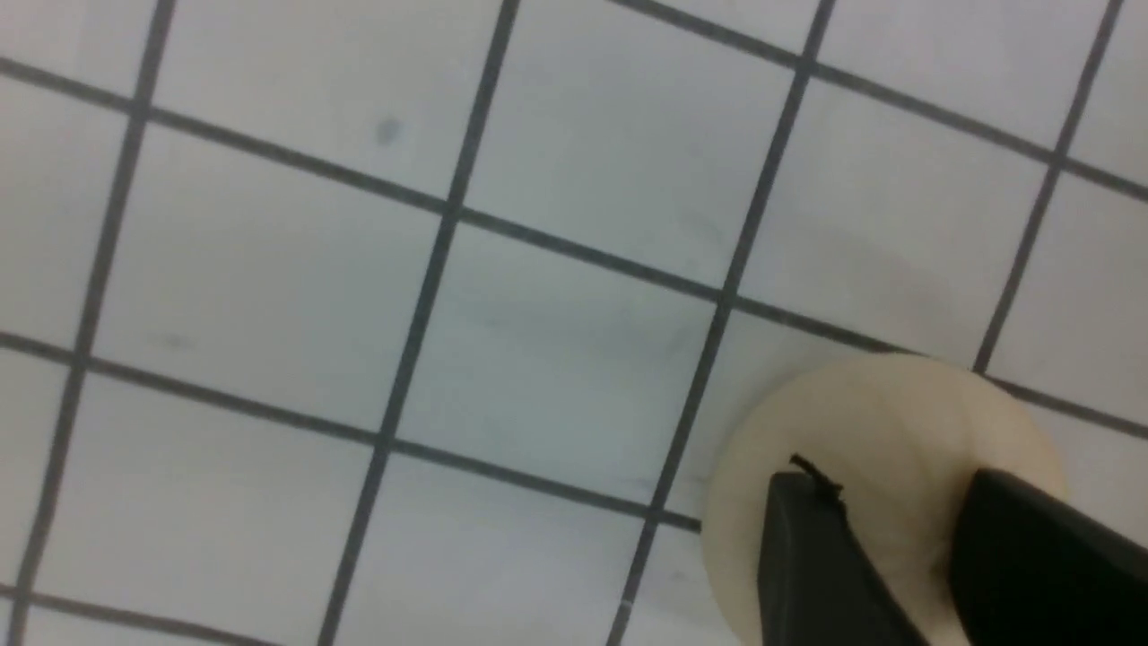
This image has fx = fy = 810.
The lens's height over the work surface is 13.7 cm.
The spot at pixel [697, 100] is 0.0 cm above the work surface.
